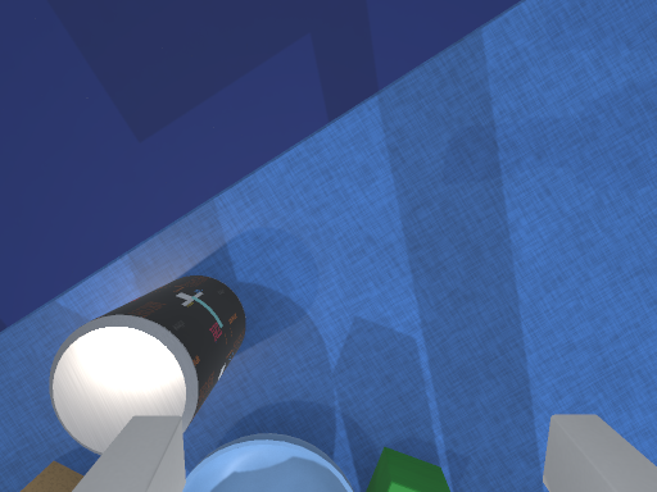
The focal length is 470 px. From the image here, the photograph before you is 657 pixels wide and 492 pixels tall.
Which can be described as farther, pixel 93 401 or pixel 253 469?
pixel 253 469

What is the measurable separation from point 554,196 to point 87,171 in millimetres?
1023

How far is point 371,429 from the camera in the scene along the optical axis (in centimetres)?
33.1

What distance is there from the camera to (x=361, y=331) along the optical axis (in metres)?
0.325

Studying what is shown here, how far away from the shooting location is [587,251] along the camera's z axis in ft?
1.043

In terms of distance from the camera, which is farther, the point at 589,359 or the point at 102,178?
the point at 102,178

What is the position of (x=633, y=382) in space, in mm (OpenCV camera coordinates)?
(211, 94, 326)

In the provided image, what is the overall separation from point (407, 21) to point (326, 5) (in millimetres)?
178

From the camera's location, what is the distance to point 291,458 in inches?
12.96

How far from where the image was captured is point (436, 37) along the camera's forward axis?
1022 mm

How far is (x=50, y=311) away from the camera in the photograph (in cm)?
32.6

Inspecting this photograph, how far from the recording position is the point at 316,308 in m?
0.324

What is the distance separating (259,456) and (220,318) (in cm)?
12.4

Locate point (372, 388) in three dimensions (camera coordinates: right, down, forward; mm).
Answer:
(31, 100, 328)

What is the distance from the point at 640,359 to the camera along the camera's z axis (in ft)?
1.064

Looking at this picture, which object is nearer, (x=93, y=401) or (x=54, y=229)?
(x=93, y=401)

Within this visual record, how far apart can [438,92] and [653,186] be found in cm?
15.7

